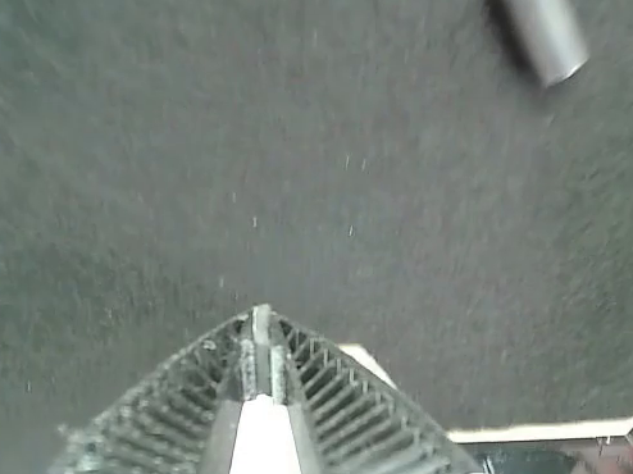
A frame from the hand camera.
I want the one farther from the camera, the surface at (249, 162) or the surface at (22, 436).
surface at (22, 436)
What distance is there between the sleeve @ (541, 19) and the surface at (547, 281) (m)? No need to be exact.
0.09
Looking at this photo, what's the depth of the surface at (519, 311) (m)? No need to be exact.
0.22
How far away does the sleeve @ (541, 19) sit from the point where this was shot (m)? No need to be exact.
0.18
Which one is closer to the lens, the surface at (361, 378) or the surface at (194, 121), in this image?
surface at (361, 378)
distance from the surface at (470, 263) to the surface at (22, 436) (m)? No need to be exact.
0.20
how far apart the surface at (249, 162) and the surface at (194, 121)
I need it in m. No need to be exact.
0.02
how far apart the surface at (361, 378) and the surface at (519, 311)
I need it in m. No need to be exact.
0.14
